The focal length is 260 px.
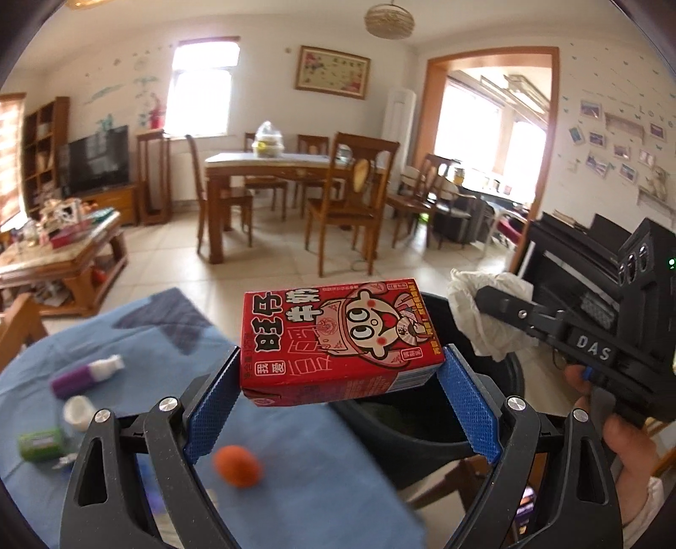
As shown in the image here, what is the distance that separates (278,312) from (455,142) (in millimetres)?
4270

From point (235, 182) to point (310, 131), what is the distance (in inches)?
47.34

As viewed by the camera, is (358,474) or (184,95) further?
(184,95)

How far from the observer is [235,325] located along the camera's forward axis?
50.52 inches

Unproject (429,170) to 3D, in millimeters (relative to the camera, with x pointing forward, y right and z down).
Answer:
(2394, 919, -1145)

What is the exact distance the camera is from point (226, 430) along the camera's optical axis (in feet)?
0.597

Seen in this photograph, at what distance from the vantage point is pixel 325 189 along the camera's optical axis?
5.004 ft

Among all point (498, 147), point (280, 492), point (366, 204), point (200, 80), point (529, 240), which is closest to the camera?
point (280, 492)

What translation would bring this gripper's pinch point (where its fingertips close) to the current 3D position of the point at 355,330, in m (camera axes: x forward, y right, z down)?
(-0.021, 0.007, -0.014)

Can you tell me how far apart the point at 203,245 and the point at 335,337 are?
2.277 m

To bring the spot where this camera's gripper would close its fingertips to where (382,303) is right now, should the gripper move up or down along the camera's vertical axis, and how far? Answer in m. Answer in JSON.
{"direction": "up", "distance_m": 0.026}

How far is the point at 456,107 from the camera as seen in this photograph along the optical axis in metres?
3.045

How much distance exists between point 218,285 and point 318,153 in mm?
2213

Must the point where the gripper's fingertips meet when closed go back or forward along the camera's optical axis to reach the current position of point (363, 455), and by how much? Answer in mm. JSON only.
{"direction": "forward", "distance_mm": 48}

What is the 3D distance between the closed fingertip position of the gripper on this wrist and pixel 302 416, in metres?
0.115

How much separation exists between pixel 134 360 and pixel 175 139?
10.558ft

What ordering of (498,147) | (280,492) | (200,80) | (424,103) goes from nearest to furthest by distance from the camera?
(280,492)
(200,80)
(424,103)
(498,147)

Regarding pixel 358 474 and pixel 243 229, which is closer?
pixel 358 474

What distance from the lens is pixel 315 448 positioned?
0.594ft

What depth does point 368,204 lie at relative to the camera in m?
1.771

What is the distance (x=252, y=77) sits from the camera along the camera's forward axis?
2.279m

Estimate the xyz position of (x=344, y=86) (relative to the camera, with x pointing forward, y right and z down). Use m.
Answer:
(2.631, 0.058, -2.476)

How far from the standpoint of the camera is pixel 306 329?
0.356 feet

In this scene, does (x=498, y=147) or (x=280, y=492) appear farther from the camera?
(x=498, y=147)

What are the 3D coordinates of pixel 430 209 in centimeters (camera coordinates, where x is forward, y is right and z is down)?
(235.6, 87.6, -71.0)

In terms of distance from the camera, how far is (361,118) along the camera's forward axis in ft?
9.606

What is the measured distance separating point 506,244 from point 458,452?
3.898m
